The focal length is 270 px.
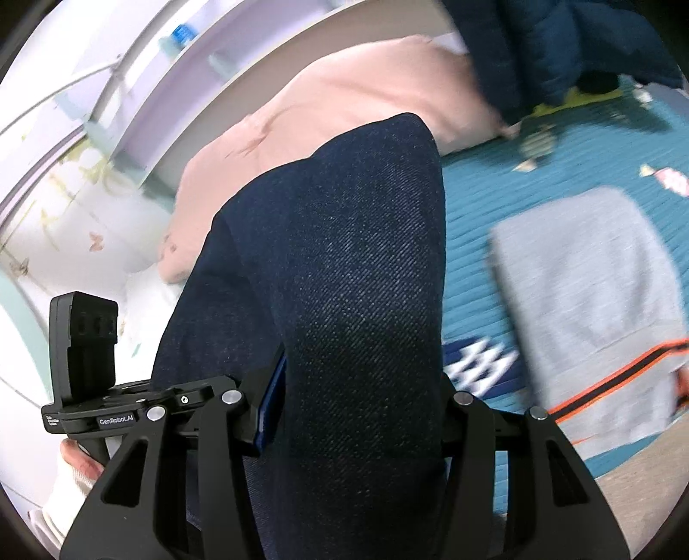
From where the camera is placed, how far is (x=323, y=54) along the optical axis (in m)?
0.763

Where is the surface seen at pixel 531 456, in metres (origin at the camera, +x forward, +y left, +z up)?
(0.046, -0.050, -0.047)

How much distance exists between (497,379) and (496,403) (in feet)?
0.082

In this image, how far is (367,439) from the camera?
0.063 meters

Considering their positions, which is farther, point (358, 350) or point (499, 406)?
point (499, 406)

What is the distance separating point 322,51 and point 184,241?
862mm

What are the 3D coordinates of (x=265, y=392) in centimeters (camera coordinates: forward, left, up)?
(7.9, 2.6, -3.7)

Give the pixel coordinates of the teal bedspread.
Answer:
(474, 259)

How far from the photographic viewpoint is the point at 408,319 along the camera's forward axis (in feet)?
0.257

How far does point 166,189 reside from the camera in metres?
1.178

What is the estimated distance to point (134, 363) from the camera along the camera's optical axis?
577 millimetres

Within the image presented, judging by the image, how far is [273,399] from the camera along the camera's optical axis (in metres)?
0.080

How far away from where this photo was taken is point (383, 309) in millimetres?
79

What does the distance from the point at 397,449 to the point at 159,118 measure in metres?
1.478

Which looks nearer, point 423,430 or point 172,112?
point 423,430

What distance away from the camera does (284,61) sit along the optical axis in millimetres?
776

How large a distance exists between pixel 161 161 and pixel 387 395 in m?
1.516

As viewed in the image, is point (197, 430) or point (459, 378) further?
point (459, 378)
